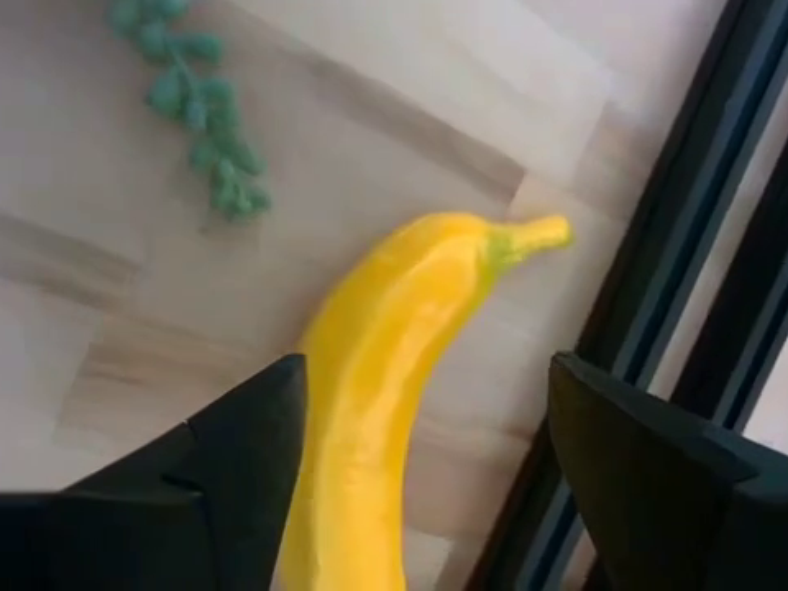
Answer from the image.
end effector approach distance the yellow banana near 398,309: 6 centimeters
